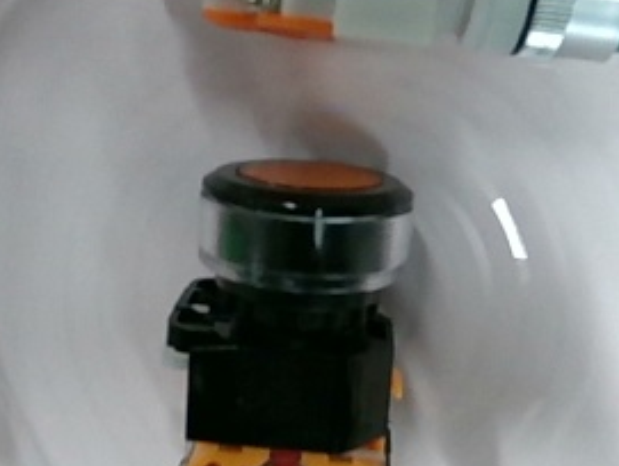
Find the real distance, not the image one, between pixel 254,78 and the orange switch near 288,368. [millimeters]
About 54 millimeters.
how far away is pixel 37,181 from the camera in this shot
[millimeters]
165 millimeters or so.
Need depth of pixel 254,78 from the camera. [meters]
It's roughly 0.160 meters from the lens.
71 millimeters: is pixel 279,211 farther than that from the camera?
yes
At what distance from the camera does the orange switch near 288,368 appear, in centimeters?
It's about 14.1 centimeters away.
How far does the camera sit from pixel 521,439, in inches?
Roughly 6.7 inches from the viewpoint.
